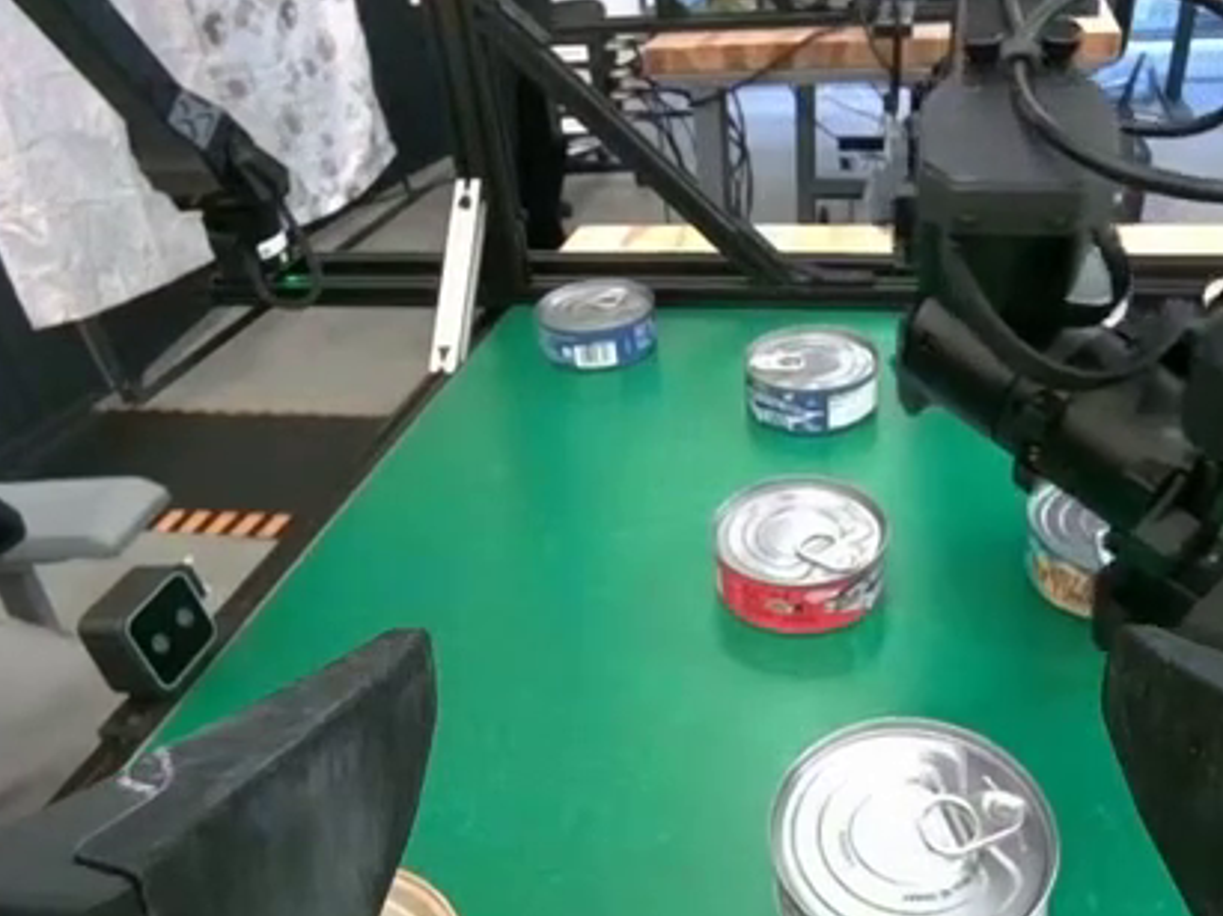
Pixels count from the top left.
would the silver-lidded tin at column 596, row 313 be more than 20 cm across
No
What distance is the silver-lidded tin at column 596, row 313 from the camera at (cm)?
The depth is 71.5 cm.
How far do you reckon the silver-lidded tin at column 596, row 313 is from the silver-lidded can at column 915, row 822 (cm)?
I'd say 50.2 cm.
